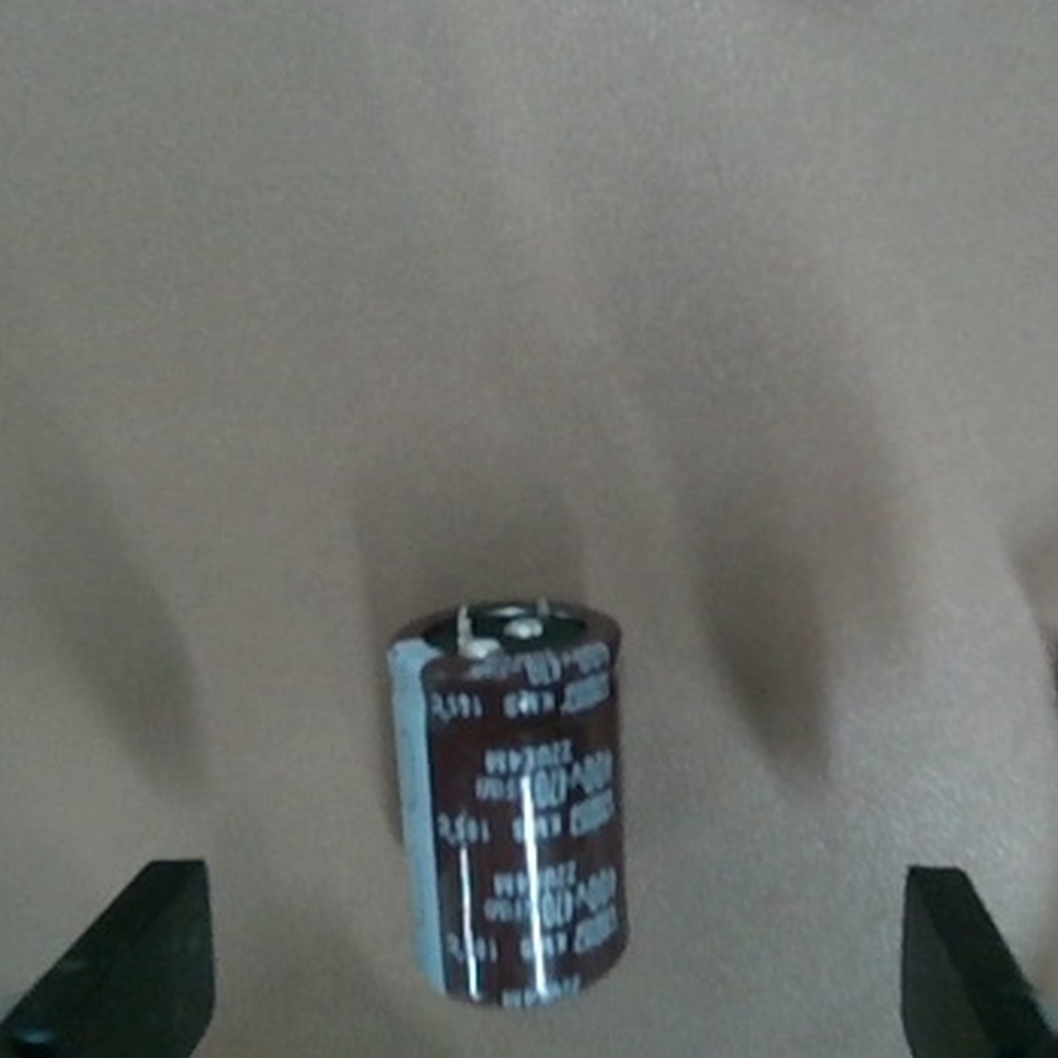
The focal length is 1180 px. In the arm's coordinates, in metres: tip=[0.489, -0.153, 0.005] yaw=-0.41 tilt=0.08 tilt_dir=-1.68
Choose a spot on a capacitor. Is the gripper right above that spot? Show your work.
Capacitor: pixel (513, 798)
Where the gripper would land: (557, 930)
Offset right in the image ≈ -0.004 m
Offset up in the image ≈ 0.027 m
Image right, in the arm's axes = (cos(yaw), sin(yaw)) = (cos(-0.41), sin(-0.41)) = (0.917, -0.399)
Image up, in the arm's axes = (-sin(yaw), cos(yaw)) = (0.399, 0.917)
Move = offset right · image right + offset up · image up = -0.004 · (0.917, -0.399) + 0.027 · (0.399, 0.917) = (0.007, 0.026) m
Target = tip + move = (0.489, -0.153) + (0.007, 0.026) = (0.496, -0.127) m
Length of the move = √(0.007² + 0.026²) = 0.027 m
Lined up (within 0.02 m)? 0.027 ≥ 0.02, so no
